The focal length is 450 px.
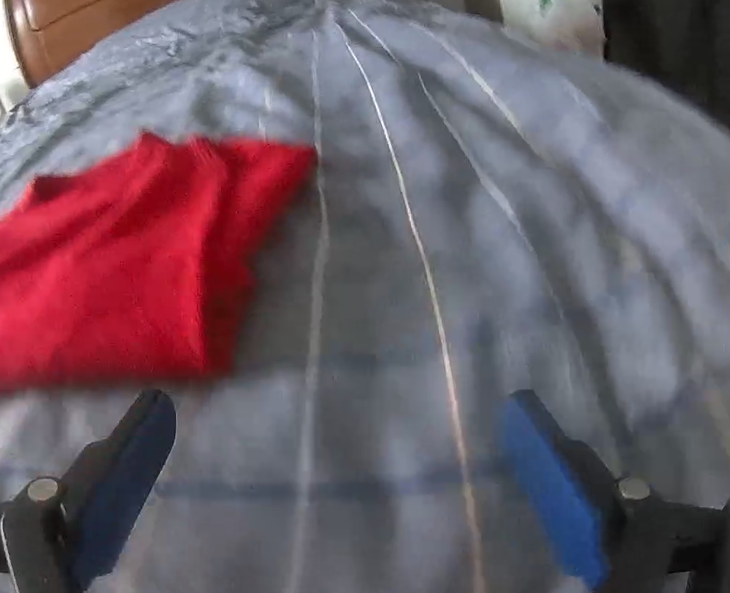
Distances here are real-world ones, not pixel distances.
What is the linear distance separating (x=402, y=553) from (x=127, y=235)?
0.212 metres

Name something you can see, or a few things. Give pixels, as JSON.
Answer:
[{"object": "dark hanging bag", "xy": [702, 3]}]

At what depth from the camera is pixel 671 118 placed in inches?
9.30

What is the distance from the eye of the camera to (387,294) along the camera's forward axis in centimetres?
18.5

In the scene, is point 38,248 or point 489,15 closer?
point 38,248

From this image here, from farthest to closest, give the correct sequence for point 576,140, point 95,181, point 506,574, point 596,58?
point 596,58
point 95,181
point 576,140
point 506,574

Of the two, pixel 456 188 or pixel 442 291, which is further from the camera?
pixel 456 188

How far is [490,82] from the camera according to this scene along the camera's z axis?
306mm

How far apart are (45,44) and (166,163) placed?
6.040 feet

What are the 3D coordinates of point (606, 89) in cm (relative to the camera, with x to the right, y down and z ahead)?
(18.6, -15.2, 27.7)

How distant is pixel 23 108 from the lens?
1022mm

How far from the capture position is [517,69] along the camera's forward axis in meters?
0.301

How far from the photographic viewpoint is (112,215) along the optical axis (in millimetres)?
239

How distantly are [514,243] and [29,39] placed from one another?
84.72 inches

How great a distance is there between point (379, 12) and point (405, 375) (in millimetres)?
755

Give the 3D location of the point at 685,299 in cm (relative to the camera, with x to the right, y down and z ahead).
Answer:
(12.4, 0.3, 14.1)

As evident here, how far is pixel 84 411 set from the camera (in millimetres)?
151

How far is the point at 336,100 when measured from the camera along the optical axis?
35.4 centimetres
